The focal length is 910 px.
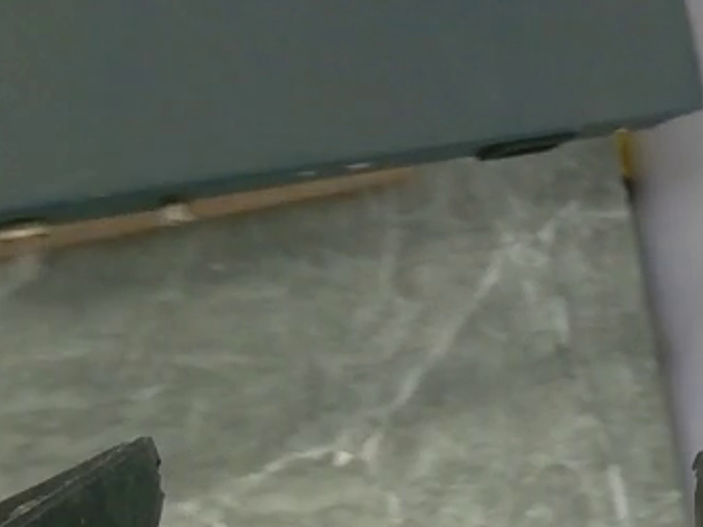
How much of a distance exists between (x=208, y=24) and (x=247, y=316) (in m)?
0.252

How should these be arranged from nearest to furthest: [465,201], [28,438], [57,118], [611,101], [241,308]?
[57,118], [611,101], [28,438], [241,308], [465,201]

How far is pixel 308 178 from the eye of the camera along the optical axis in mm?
321

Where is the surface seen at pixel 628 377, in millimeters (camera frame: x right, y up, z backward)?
(169, -69, -535)

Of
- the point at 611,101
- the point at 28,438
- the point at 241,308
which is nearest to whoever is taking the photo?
the point at 611,101

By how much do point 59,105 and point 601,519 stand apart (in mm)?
360

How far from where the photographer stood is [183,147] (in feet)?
0.956

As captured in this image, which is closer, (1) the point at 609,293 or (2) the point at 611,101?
(2) the point at 611,101

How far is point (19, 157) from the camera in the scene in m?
0.278

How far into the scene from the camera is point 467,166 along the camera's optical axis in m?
0.596

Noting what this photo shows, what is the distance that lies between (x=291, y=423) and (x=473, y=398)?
0.345 ft

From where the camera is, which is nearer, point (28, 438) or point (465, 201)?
point (28, 438)

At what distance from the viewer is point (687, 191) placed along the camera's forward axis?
1.779ft

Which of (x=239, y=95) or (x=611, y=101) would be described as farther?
(x=611, y=101)

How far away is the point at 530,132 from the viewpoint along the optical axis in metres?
0.326

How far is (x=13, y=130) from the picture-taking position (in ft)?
0.914

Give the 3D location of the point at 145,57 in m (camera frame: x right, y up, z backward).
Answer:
(-0.062, 0.062, -0.292)

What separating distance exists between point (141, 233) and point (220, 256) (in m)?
0.047

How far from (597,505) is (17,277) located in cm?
34.7

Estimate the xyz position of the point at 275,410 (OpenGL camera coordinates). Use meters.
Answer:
(-0.041, -0.081, -0.501)

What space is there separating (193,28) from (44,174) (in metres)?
0.065

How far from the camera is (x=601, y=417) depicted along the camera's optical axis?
1.706 ft

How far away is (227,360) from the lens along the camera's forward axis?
51.2cm
